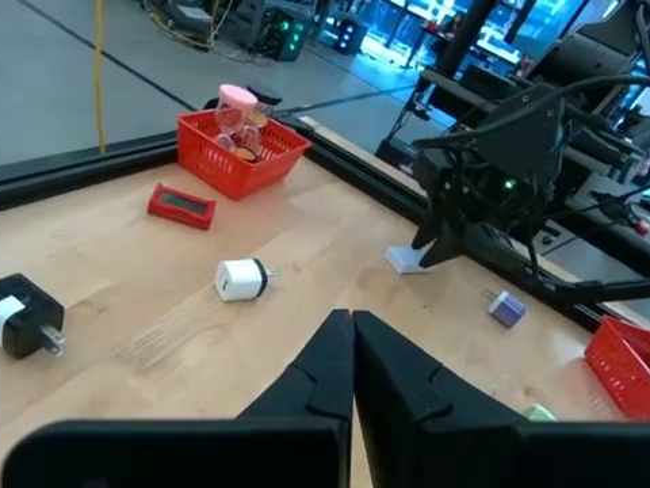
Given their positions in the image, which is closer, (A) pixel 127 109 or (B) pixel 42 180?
(B) pixel 42 180

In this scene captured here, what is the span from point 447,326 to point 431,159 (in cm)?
17.8

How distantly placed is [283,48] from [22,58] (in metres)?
2.643

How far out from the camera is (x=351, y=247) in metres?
0.527

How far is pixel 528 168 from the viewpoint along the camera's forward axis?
376 millimetres

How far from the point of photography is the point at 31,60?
2.368 metres

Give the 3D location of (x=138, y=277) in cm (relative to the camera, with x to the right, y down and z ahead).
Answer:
(-15.0, 2.7, 34.6)

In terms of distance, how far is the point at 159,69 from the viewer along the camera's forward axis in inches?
119.19

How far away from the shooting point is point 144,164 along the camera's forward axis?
46.9 centimetres

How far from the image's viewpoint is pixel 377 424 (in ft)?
0.261

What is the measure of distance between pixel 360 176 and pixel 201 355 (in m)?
0.428

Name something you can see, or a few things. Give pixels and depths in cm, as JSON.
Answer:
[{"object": "red flat block", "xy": [182, 204], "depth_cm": 43.1}, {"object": "black plug", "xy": [15, 315], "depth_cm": 24.0}, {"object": "white plug", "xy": [237, 279], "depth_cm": 35.5}]

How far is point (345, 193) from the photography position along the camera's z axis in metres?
0.648

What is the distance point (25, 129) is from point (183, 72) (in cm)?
155.8

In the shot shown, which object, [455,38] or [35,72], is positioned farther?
[35,72]

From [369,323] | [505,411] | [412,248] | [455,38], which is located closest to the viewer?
[505,411]

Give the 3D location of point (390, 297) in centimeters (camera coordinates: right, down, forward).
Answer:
(7.0, 5.8, 47.8)

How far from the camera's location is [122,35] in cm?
329.2
